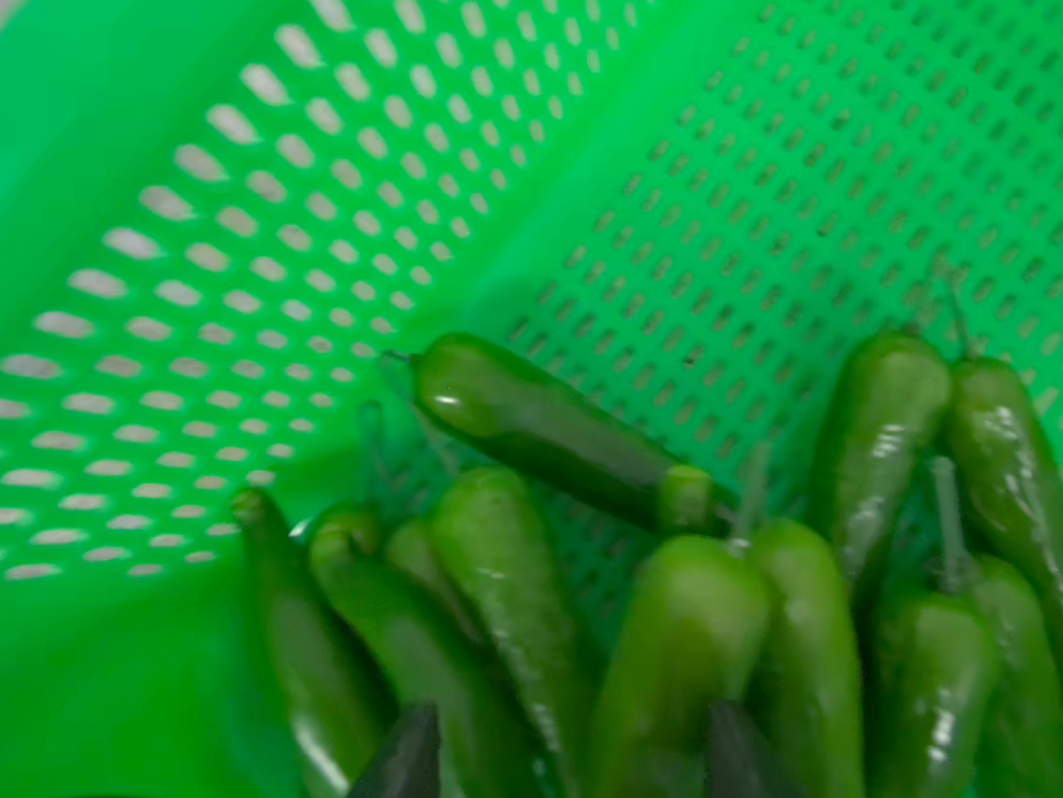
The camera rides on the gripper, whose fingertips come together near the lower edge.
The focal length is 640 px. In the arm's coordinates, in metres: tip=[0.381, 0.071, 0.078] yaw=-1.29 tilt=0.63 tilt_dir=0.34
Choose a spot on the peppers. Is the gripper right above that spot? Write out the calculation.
Peppers: at (498, 580)
Spot straight below the gripper: (576, 715)
Offset right in the image: about -0.015 m
Offset up in the image: about 0.022 m
Image right, in the arm's axes = (cos(yaw), sin(yaw)) = (cos(-1.29), sin(-1.29)) = (0.277, -0.961)
Image up, in the arm's axes = (-sin(yaw), cos(yaw)) = (0.961, 0.277)
Move = offset right * image right + offset up * image up = -0.015 * (0.277, -0.961) + 0.022 * (0.961, 0.277) = (0.017, 0.021) m
New position = tip + move = (0.381, 0.071) + (0.017, 0.021) = (0.398, 0.092) m
Length of the move = sqrt(0.017^2 + 0.021^2) = 0.027 m
Lined up (within 0.02 m)? 0.027 >= 0.02, so no
